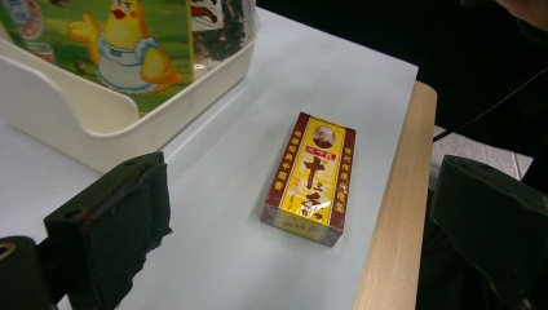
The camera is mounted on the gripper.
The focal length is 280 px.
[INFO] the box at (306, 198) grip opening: 5.8 cm
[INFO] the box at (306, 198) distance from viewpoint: 20.7 cm
